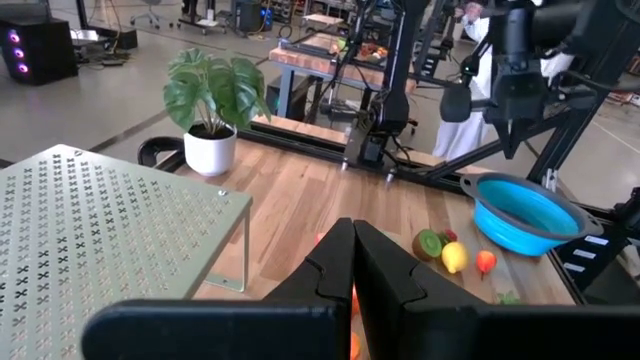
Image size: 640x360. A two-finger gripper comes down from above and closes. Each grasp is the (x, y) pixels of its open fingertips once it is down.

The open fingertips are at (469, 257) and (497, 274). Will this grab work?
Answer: Yes

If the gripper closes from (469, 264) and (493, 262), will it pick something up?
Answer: Yes

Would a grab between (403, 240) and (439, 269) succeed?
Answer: Yes

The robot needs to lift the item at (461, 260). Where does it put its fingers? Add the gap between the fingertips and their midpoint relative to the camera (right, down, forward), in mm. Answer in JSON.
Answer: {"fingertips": [[433, 269], [474, 265]], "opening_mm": 82, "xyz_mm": [216, 137, 523]}

